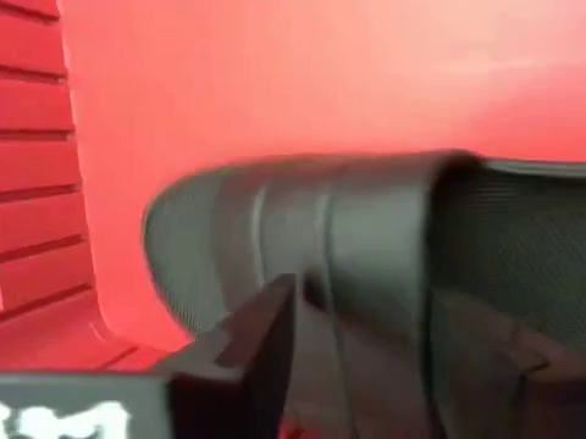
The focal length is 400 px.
<question>Give me the depth of pixel (434, 349).</question>
<answer>8.9 cm.</answer>
<question>Depth estimate for pixel (266, 385), please.</question>
<answer>7.0 cm.</answer>
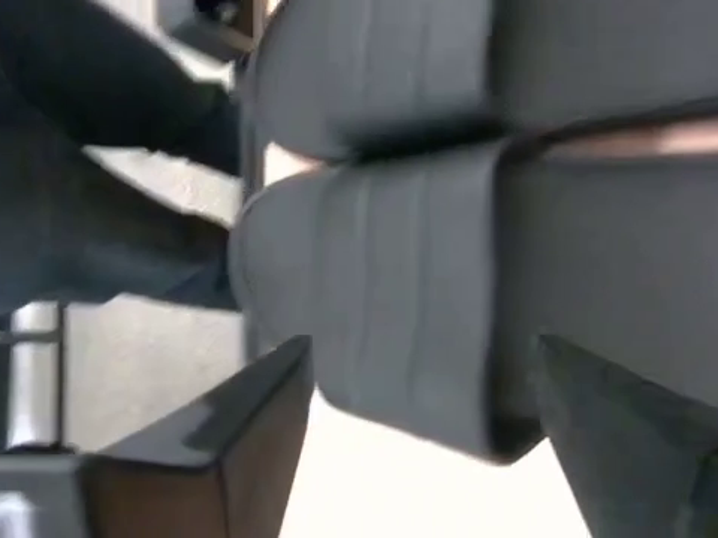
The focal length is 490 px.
<question>Give me the depth of pixel (500, 447).</question>
<answer>14.3 cm.</answer>
<question>Depth estimate for pixel (471, 486), please.</question>
<answer>21.5 cm.</answer>
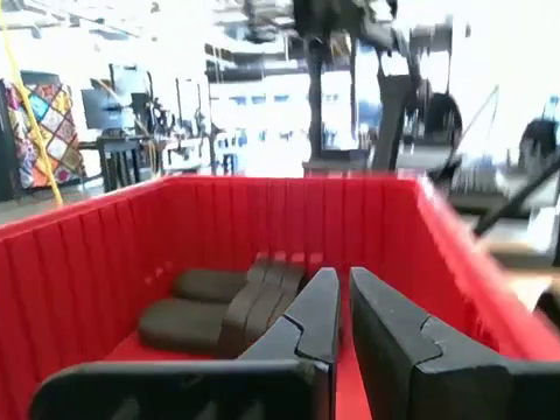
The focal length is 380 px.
<question>Give me the depth of pixel (510, 200).</question>
<answer>73.1 cm.</answer>
<question>Depth estimate for pixel (313, 90), please.</question>
<answer>141.4 cm.</answer>
